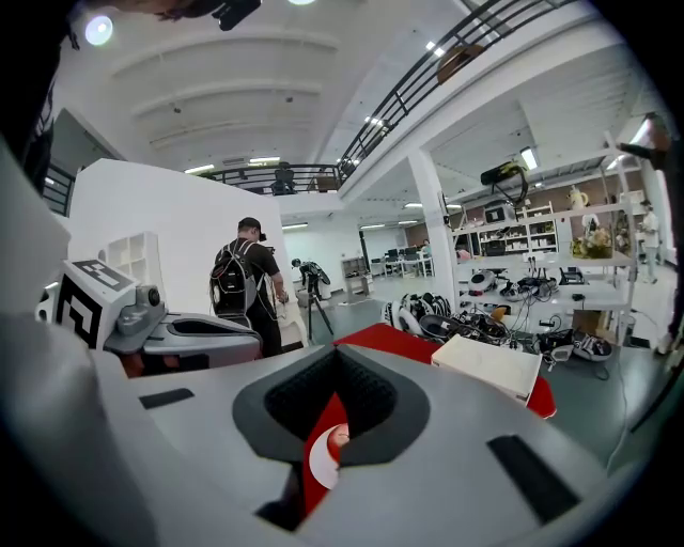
Need depth of pixel (x=217, y=142) from the camera. A rough figure will do.
Answer: 388 centimeters
Need depth of pixel (x=368, y=278) from the camera. A rough figure will do.
Answer: 516 centimeters
Need depth of pixel (x=438, y=153) from the camera. A rough figure will do.
Answer: 226 centimeters
Need depth of pixel (x=281, y=230) from the camera. A rough figure will do.
Answer: 210 centimeters
Need depth of pixel (x=300, y=159) from the camera. A rough figure will do.
Answer: 601 centimeters
Need depth of pixel (x=281, y=266) from the camera. A rough figure will do.
Answer: 207 centimeters
Distance of pixel (x=206, y=303) from the lens? A rough figure will do.
Answer: 172 centimeters
Tell me how far it is between pixel (x=281, y=266) and pixel (x=206, y=303). A rough figure will do.
Answer: 112 centimeters
